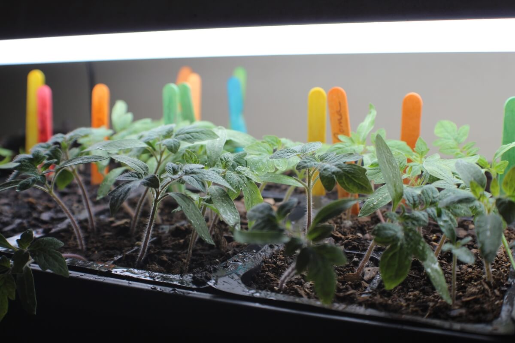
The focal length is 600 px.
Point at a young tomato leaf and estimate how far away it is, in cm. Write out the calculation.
Location: (389, 171)
Opposite edges: (379, 136), (396, 207)
Span in pixels = √((396 - 379)² + (207 - 136)²) = 73 px
Actual span ≈ 3.2 cm
Distance from the camera = focal length × actual span / span in pixels = 600 × 3.2 / 73 = 26.3 cm
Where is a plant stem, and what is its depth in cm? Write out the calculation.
Location: (148, 231)
Opposite edges: (139, 266), (159, 191)
Span in pixels = √((159 - 139)² + (266 - 191)²) = 78 px
Actual span ≈ 3.9 cm
Distance from the camera = focal length × actual span / span in pixels = 600 × 3.9 / 78 = 30.0 cm
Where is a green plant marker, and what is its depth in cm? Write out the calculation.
Location: (170, 103)
Opposite edges: (170, 83), (170, 123)
Span in pixels = 123 - 83 = 40 px
Actual span ≈ 2.6 cm
Distance from the camera = focal length × actual span / span in pixels = 600 × 2.6 / 40 = 39.0 cm
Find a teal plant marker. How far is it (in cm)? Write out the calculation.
Location: (236, 105)
Opposite edges: (232, 76), (238, 130)
Span in pixels = √((238 - 232)² + (130 - 76)²) = 54 px
Actual span ≈ 4.0 cm
Distance from the camera = focal length × actual span / span in pixels = 600 × 4.0 / 54 = 44.4 cm
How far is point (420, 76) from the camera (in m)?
0.533
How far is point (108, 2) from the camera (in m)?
0.299
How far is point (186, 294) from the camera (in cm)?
26.8
